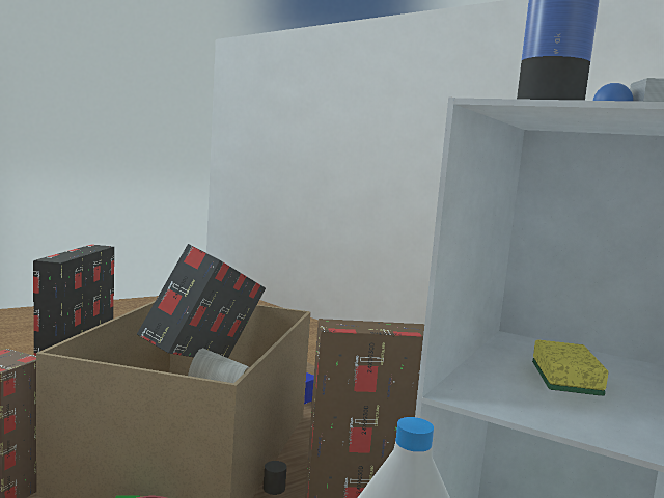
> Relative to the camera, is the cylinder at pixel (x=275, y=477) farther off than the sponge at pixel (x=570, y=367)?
yes
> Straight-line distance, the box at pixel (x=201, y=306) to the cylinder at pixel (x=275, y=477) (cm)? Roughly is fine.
Roughly 29 cm.
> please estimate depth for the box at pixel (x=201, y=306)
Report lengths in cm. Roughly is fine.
I'd say 87 cm.
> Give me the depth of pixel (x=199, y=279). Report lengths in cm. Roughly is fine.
85 cm.
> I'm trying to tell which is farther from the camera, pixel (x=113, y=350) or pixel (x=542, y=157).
Probably pixel (x=113, y=350).
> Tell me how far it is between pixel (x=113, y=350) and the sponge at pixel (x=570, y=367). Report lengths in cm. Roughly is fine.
Roughly 74 cm.
